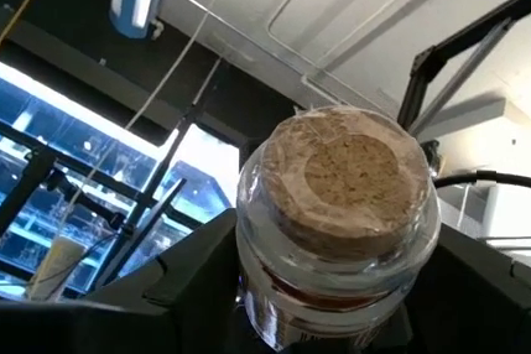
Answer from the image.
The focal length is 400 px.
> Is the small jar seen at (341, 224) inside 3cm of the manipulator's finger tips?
No
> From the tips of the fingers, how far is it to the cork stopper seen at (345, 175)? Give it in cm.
3.9cm
